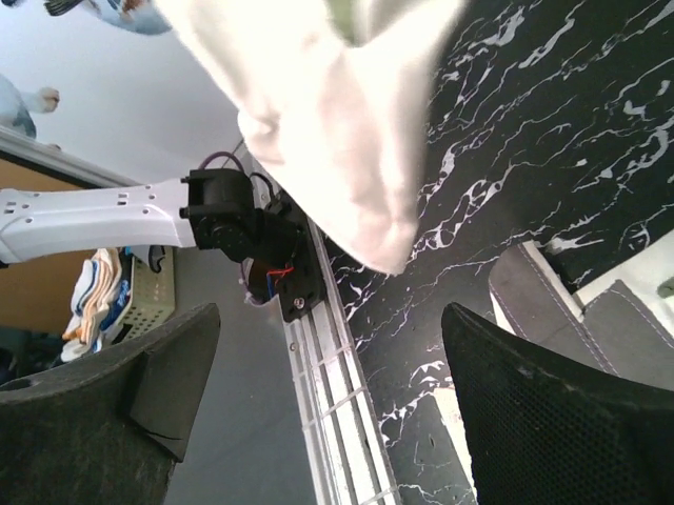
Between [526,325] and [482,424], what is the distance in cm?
20.5

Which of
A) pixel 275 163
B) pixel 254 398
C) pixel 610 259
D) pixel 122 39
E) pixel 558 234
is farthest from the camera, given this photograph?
pixel 122 39

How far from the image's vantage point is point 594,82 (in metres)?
0.320

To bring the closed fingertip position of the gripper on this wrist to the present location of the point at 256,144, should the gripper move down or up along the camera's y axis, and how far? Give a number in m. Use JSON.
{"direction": "up", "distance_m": 0.085}

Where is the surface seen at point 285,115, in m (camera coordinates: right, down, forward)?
(-0.026, -0.072, 0.208)

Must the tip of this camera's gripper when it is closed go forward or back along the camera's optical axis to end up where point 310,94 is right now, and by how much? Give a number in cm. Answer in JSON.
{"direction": "forward", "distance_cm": 4.1}

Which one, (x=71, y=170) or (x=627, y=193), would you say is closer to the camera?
(x=627, y=193)

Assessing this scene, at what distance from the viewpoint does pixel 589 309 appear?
0.273 m

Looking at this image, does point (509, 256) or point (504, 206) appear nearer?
point (509, 256)

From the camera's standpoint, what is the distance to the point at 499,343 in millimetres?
101

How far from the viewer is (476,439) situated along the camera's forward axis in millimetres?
113

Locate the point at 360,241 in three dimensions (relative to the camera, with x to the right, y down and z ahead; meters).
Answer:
(0.013, -0.009, 0.228)

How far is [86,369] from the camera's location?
3.26 inches

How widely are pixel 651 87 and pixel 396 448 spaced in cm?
33.8

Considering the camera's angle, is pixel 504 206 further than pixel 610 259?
Yes

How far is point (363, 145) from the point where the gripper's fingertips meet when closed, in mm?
87

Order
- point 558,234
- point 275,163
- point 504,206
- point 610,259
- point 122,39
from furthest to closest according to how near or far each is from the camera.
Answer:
1. point 122,39
2. point 504,206
3. point 558,234
4. point 610,259
5. point 275,163

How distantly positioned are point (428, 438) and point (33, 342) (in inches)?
112.32

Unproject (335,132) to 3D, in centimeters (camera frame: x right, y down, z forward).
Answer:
(-0.1, -5.9, 19.5)

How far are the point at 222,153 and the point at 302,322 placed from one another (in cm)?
40.3

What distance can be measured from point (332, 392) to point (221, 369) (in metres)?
0.227

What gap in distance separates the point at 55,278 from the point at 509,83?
3.843 feet

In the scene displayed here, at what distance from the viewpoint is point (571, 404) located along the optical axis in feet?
0.224

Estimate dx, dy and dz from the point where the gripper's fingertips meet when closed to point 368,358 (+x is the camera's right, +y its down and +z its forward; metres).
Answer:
(0.032, 0.079, 0.255)

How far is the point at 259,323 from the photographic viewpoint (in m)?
0.551

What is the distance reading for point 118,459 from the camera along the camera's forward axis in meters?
0.080

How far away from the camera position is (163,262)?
78.5cm
